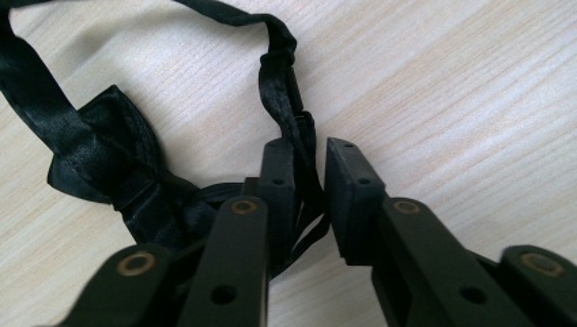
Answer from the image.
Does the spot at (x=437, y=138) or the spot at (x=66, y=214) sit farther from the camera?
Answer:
spot at (x=66, y=214)
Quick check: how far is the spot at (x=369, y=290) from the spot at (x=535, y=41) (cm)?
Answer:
11.0
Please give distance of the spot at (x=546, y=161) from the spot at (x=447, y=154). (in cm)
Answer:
3.5
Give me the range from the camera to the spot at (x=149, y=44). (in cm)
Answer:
11.8
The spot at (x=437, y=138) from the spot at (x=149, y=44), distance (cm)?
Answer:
11.8
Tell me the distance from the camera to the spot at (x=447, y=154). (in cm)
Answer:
11.0
